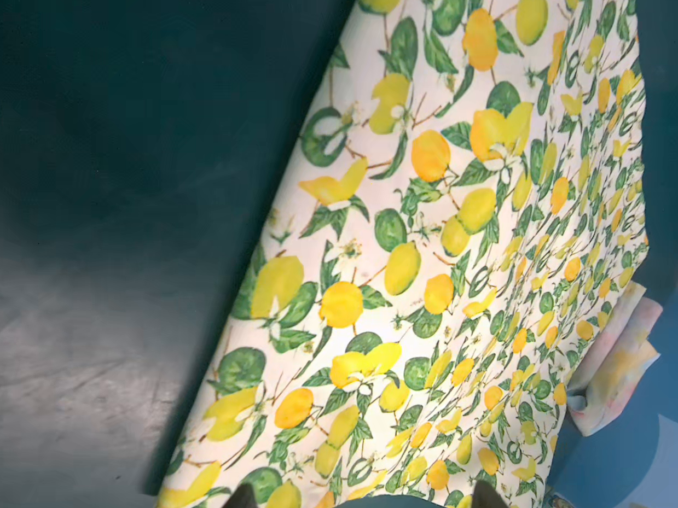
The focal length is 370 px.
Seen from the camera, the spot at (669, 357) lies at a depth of sixty-two centimetres.
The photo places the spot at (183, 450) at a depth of fifteen centimetres.
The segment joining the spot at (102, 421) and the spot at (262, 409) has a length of six centimetres.
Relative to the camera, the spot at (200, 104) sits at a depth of twelve centimetres.
